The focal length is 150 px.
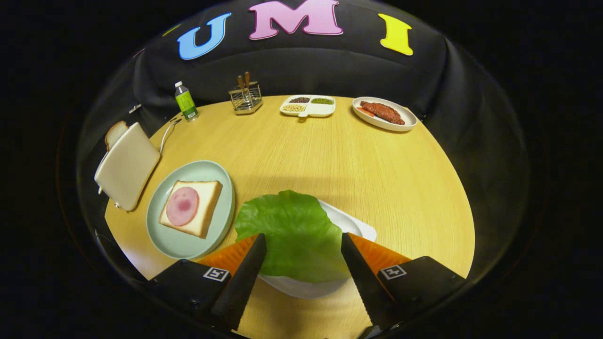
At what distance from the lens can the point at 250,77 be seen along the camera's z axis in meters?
0.50

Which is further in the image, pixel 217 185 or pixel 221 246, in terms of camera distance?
pixel 217 185

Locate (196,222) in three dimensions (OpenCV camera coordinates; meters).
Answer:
(-0.155, 0.077, 0.171)

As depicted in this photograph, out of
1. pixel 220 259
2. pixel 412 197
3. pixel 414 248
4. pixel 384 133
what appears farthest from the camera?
pixel 384 133

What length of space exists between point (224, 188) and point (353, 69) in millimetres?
631

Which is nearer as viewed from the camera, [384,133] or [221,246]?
[221,246]

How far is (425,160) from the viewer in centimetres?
27.2

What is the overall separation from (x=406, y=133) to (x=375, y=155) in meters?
0.17

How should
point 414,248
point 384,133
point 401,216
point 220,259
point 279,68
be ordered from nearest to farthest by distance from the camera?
point 220,259
point 414,248
point 401,216
point 384,133
point 279,68

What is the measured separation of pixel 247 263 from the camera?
89mm

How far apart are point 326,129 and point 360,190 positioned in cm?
19.8

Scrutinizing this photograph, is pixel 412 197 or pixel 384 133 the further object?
pixel 384 133

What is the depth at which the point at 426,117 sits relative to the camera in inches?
21.51

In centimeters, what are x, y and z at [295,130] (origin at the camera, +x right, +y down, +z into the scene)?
(-2.5, -12.4, 35.3)

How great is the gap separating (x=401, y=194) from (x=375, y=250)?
0.525 feet

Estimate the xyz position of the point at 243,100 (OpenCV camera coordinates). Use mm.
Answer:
(-192, -269, 400)

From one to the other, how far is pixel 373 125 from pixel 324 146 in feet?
0.58

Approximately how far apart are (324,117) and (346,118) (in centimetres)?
6.2

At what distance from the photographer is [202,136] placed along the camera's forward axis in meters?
0.37

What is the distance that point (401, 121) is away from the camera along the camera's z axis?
349mm

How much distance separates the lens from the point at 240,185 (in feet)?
0.81

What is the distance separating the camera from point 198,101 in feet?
1.94

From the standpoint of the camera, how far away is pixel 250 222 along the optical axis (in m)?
0.17
